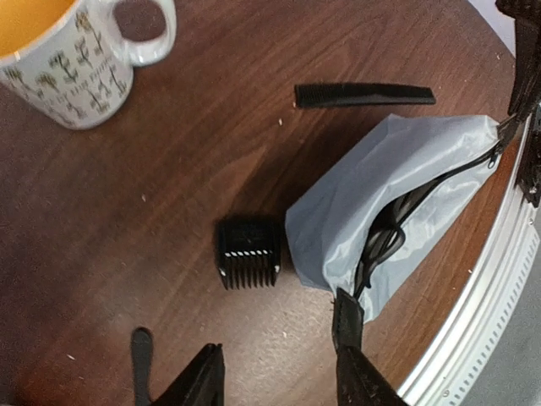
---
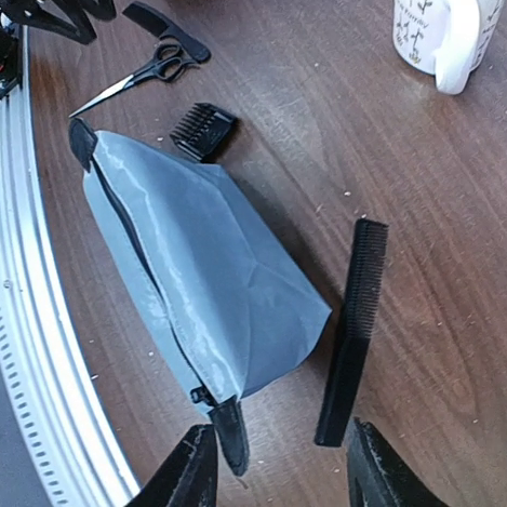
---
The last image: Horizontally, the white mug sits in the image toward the right.
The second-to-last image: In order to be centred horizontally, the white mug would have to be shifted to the right.
